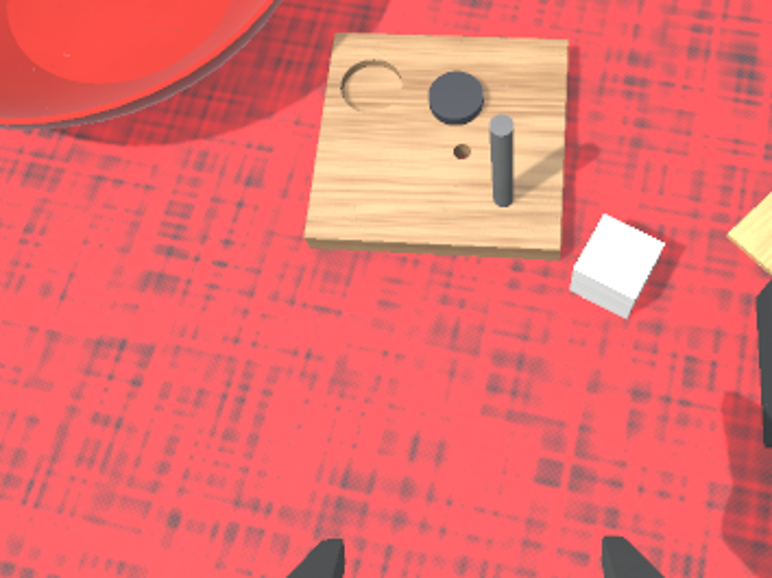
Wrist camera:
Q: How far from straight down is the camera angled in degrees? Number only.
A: 21
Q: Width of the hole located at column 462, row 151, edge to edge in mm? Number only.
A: 8
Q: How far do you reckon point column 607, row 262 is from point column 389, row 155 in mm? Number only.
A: 114
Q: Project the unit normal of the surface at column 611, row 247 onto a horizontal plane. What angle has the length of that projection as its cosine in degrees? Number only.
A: 90
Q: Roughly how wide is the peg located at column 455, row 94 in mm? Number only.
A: 26
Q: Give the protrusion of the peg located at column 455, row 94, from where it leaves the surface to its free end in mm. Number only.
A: 6
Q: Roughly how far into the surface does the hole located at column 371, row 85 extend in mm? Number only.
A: 6
